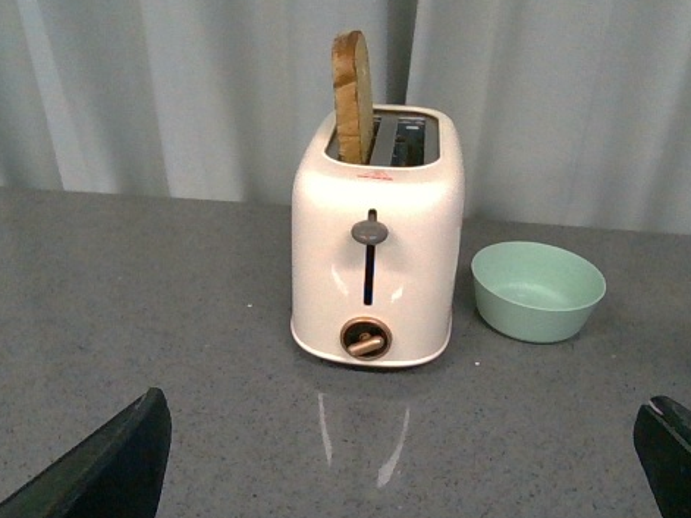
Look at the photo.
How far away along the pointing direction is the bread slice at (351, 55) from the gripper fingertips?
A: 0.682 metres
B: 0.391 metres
B: 0.391 metres

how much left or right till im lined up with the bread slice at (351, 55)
Left 0.004 metres.

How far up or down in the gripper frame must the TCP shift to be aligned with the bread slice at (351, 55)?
Up 0.003 metres.

